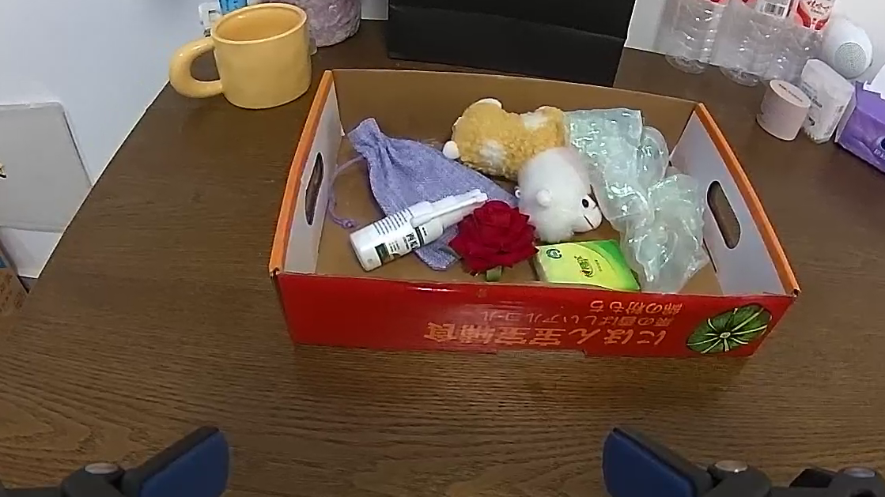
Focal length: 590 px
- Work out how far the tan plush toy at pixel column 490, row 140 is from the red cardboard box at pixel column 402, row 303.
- ~180 millimetres
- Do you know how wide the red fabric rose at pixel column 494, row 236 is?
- ~55 millimetres
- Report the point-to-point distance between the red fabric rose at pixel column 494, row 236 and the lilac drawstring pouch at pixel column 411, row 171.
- ~95 millimetres
